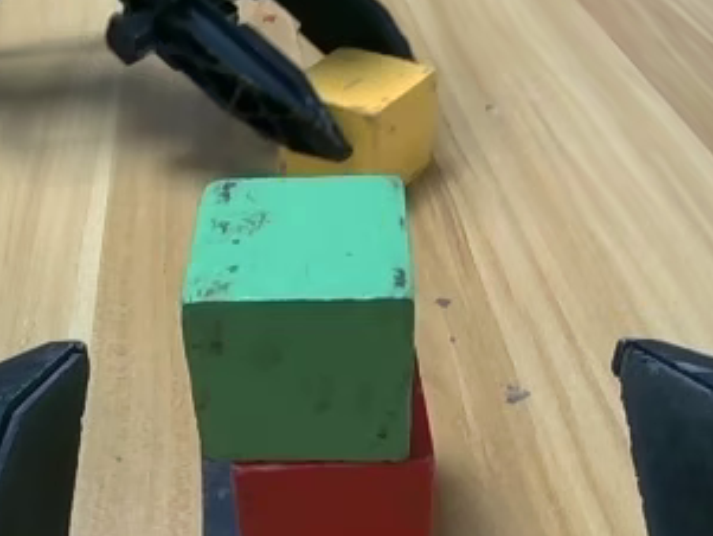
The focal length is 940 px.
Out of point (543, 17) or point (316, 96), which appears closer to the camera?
point (316, 96)

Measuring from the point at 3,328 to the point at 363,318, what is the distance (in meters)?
0.149

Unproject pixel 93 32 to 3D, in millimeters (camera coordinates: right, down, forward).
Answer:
(-125, -111, 439)

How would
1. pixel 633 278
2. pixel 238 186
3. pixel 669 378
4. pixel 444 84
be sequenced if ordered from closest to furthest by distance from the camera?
pixel 669 378
pixel 238 186
pixel 633 278
pixel 444 84

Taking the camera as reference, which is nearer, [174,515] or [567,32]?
[174,515]

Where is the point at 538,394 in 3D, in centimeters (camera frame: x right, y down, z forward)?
(4.7, 3.3, 24.8)

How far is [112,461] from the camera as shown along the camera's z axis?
0.224 meters

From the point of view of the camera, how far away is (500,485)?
222 mm

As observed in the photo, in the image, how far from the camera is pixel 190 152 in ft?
1.139

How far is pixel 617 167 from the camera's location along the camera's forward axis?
343 mm

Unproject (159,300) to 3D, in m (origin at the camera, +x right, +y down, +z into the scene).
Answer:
(-0.059, 0.010, 0.276)

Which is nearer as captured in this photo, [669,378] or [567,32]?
[669,378]

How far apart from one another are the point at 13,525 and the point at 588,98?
1.097 ft

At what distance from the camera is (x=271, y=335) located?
158mm

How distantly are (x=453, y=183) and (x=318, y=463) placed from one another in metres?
0.176

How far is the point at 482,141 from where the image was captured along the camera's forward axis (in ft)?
1.174

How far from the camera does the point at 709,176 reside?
0.338 m

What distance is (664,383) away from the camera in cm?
11.2

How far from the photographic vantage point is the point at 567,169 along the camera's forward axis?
1.120ft

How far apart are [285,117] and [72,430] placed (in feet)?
0.639

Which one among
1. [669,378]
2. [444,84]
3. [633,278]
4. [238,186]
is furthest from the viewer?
[444,84]

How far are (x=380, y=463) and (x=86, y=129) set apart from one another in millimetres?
235

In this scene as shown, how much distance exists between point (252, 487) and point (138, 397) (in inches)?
2.97
